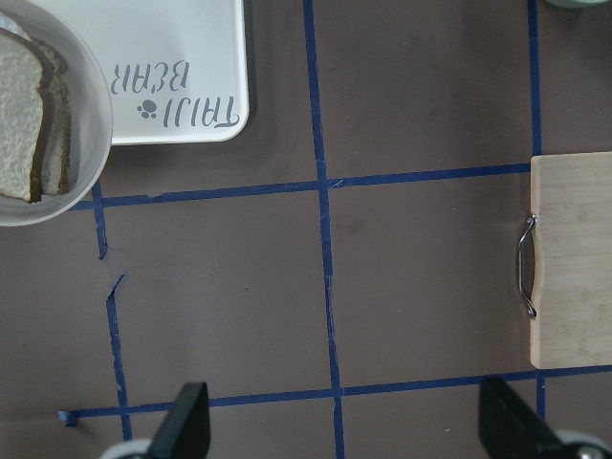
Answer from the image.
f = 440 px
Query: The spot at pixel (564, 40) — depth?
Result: 467 mm
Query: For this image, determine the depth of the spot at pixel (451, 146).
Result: 478 mm
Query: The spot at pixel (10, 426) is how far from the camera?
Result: 504 mm
